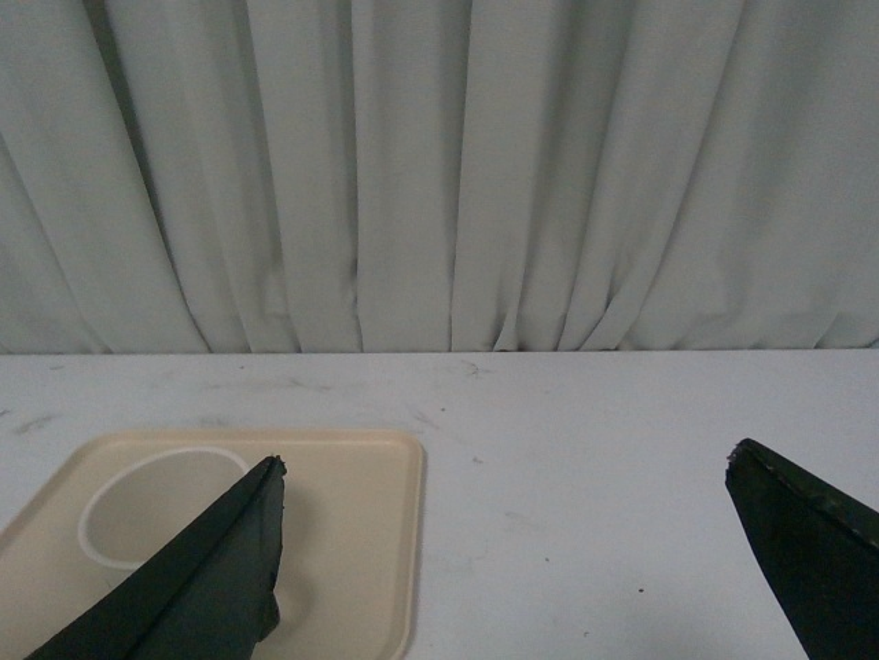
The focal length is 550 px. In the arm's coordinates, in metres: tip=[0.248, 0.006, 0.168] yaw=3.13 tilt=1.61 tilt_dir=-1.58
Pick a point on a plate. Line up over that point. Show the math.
Plate: at (378, 550)
Spot straight below the gripper: below the picture
Offset right in the picture ≈ -0.059 m
Offset up in the picture ≈ 0.201 m
Picture right, in the arm's axes = (cos(yaw), sin(yaw)) = (cos(3.13), sin(3.13)) = (-1.000, 0.012)
Picture up, in the arm's axes = (-sin(yaw), cos(yaw)) = (-0.012, -1.000)
Move = offset right · picture right + offset up · picture up = -0.059 · (-1.000, 0.012) + 0.201 · (-0.012, -1.000) = (0.057, -0.202) m
Target = tip + move = (0.248, 0.006) + (0.057, -0.202) = (0.305, -0.196) m
Length of the move = √(0.057² + (-0.202)²) = 0.210 m
Lined up before moving (within 0.02 m)? 0.210 ≥ 0.02, so no
